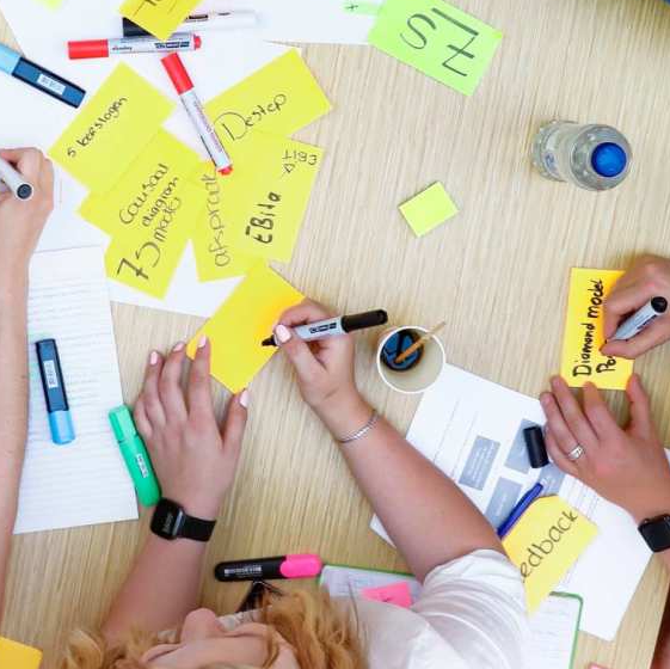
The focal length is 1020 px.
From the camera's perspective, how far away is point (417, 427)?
1.18 m

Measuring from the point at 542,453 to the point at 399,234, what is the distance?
0.97 feet

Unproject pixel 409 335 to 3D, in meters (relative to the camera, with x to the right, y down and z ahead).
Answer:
(0.08, 0.00, 1.17)

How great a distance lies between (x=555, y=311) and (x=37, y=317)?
0.59m

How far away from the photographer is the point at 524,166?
45.5 inches

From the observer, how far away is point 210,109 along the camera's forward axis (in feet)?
3.68

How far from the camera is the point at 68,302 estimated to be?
114cm

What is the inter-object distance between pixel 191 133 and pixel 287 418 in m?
0.34

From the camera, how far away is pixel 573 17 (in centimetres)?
115

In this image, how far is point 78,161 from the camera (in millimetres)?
1121

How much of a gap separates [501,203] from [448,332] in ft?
0.51

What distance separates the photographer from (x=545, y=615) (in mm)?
1196

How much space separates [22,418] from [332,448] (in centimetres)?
35

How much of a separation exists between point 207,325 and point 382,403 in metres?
0.22

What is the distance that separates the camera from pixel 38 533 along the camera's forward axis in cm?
116

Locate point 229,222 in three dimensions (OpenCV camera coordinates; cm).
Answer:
(-12, -13, 114)

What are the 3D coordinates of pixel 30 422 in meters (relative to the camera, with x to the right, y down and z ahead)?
(-0.35, 0.10, 1.14)

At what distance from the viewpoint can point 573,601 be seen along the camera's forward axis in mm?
1196
